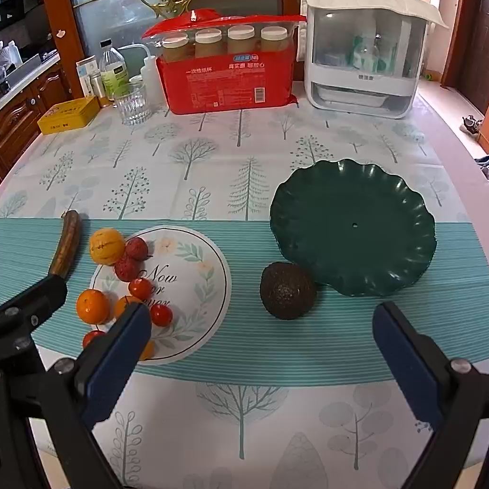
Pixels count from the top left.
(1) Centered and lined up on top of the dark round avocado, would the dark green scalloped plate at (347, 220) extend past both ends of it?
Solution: Yes
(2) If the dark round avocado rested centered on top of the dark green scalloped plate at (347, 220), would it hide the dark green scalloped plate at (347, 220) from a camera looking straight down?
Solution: No
